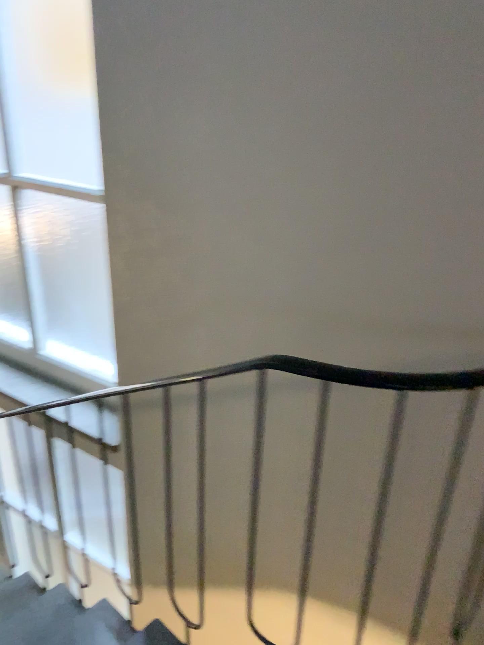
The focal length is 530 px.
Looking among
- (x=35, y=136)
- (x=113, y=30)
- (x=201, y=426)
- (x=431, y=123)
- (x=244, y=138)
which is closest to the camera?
(x=431, y=123)

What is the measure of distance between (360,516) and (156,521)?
930 mm

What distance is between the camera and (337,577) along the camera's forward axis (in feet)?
5.73

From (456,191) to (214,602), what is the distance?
1788 mm

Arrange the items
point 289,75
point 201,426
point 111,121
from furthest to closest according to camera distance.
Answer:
point 201,426
point 111,121
point 289,75

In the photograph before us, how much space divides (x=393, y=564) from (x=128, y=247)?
1.29 meters

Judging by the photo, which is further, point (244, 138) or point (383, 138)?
point (244, 138)

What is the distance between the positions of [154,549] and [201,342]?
1072mm

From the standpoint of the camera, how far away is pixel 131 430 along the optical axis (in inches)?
82.0

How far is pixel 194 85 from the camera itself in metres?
1.45

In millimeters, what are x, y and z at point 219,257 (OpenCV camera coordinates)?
(-64, -174, 1591)

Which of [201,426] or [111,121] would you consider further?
[201,426]

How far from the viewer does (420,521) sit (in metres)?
1.49

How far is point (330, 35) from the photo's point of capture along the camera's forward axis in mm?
1208

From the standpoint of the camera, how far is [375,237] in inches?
51.4

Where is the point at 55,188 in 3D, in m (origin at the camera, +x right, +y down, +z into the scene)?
(-0.79, -0.54, 2.28)

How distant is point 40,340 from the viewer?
2758mm

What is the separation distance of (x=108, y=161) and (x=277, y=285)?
707mm

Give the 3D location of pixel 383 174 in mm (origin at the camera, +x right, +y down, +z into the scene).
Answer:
(330, -329, 1243)

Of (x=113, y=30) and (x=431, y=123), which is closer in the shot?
(x=431, y=123)

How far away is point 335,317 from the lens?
144 cm

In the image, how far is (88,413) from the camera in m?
2.48

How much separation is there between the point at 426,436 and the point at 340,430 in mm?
242
